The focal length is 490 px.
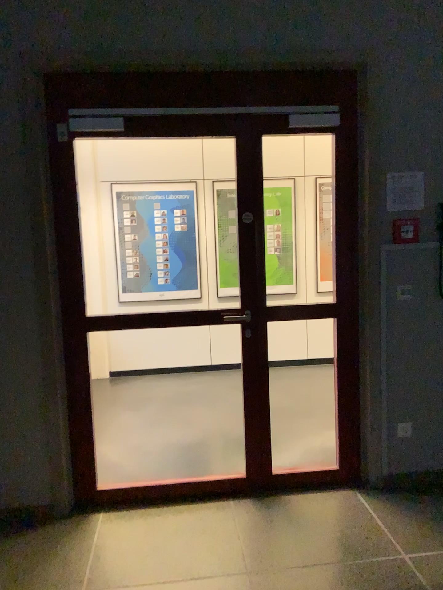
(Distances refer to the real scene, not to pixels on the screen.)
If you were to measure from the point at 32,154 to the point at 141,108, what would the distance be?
2.03ft

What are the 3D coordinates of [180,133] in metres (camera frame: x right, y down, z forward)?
(-0.22, -0.82, 2.60)

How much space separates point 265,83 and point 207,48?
1.15ft

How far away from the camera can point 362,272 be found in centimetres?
277

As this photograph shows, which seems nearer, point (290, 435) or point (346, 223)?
point (346, 223)

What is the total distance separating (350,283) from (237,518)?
1.42 metres

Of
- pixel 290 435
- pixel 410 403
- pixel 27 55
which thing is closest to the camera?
pixel 27 55

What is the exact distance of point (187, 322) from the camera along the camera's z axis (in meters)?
2.79

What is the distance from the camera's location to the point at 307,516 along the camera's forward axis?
8.56ft

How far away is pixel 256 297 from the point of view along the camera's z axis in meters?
2.78

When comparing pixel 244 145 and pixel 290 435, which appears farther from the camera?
pixel 290 435

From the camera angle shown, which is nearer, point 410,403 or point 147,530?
point 147,530

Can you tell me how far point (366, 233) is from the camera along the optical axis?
275 centimetres

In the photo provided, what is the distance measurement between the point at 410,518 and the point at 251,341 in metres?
1.23

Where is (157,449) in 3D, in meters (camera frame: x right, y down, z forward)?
(-0.45, 1.14, 3.47)

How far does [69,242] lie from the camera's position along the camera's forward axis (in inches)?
104

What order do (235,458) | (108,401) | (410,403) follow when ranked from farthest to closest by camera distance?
(108,401) → (235,458) → (410,403)

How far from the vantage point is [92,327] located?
2691 mm

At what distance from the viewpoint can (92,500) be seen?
276cm

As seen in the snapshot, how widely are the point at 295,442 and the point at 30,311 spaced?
2.09m

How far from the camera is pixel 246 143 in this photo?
105 inches

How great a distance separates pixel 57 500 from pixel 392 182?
2.56 meters

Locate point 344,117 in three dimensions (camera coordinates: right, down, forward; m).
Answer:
(0.68, -0.95, 2.71)
